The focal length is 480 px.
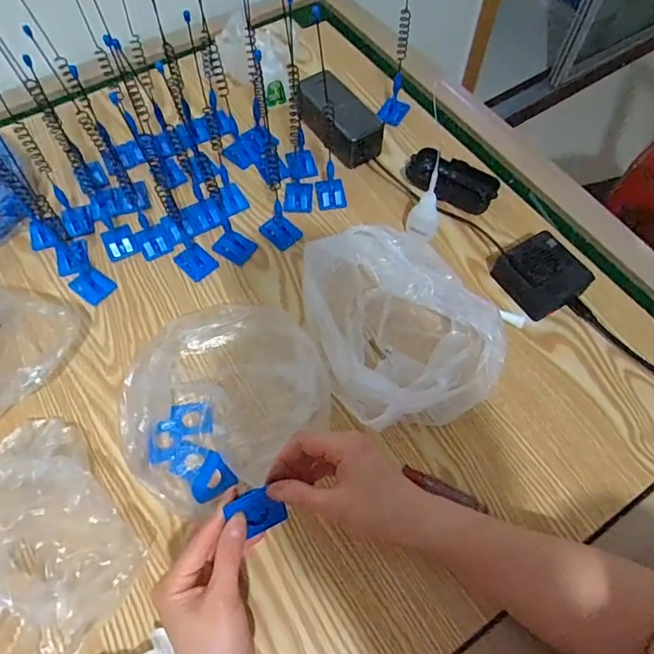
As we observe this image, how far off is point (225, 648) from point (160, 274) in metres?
0.375

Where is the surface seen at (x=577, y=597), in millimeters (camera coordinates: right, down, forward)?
(178, 192, 343)

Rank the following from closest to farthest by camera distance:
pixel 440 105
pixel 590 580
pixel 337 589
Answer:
pixel 590 580 → pixel 337 589 → pixel 440 105

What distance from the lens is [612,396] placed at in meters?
0.481

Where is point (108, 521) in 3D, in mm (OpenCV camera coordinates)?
(-176, 157, 390)

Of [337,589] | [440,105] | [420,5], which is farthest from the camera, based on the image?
[420,5]

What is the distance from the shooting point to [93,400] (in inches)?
18.86

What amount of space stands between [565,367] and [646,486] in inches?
4.97

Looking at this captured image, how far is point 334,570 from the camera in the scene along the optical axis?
1.346 ft

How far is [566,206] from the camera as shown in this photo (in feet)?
1.957

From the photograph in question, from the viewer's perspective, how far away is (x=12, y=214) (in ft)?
1.818

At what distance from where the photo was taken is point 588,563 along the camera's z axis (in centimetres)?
35.5

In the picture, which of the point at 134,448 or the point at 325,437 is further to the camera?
the point at 134,448

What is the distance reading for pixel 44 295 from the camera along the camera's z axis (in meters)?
0.532

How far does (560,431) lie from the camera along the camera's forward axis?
465mm

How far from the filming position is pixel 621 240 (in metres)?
0.575

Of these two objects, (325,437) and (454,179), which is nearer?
(325,437)

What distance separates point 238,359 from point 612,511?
14.74 inches

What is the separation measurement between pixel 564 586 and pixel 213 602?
0.247 meters

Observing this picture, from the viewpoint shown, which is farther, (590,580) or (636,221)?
(636,221)

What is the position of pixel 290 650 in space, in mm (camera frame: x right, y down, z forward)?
(-29, 257, 384)

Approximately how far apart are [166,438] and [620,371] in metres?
0.457

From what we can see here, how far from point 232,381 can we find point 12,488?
0.664 feet
